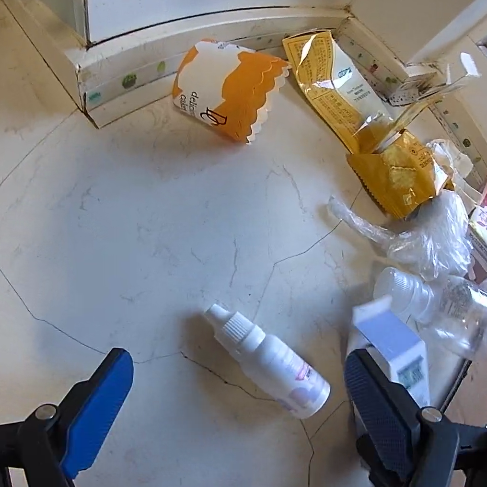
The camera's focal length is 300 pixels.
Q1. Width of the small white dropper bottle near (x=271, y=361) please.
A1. around 2.4 cm

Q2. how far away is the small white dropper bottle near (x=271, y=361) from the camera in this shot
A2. around 13.0 cm

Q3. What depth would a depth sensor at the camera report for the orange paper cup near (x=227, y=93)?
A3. around 12.8 cm

